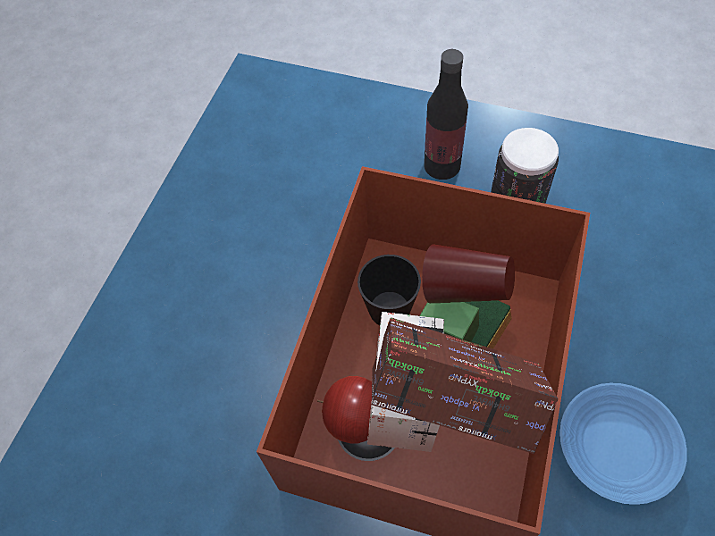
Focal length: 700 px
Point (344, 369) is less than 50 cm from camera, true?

No

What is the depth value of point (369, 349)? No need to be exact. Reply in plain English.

The depth of point (369, 349) is 98 cm.

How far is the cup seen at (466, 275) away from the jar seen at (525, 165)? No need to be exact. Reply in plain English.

Taking depth into account, the cup seen at (466, 275) and the jar seen at (525, 165) are 25 cm apart.

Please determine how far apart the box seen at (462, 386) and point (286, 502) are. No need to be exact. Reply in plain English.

The actual distance between the box seen at (462, 386) and point (286, 502) is close to 31 cm.

